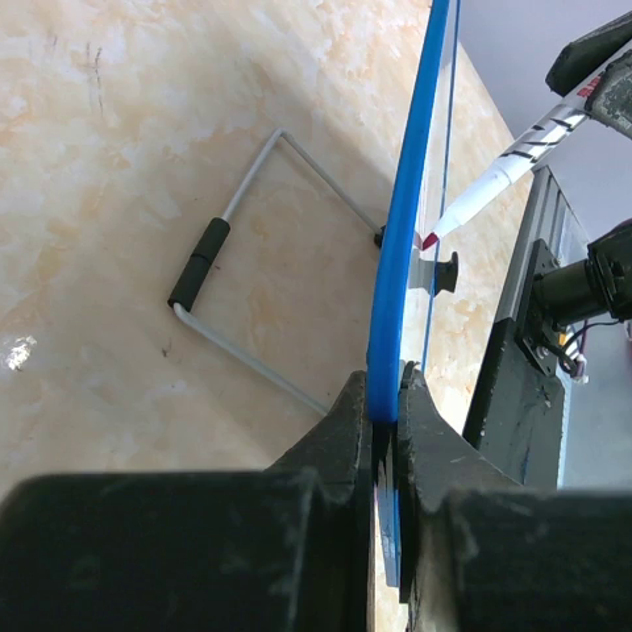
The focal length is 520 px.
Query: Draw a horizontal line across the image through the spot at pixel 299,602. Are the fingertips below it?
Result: No.
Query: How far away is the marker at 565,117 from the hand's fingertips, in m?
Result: 0.099 m from the fingertips.
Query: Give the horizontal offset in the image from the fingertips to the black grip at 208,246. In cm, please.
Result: It comes to 8.7 cm to the left.
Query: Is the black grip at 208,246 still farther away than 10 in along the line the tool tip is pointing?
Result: No.
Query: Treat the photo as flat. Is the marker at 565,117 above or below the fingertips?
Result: In the photo, the marker at 565,117 is above the fingertips.
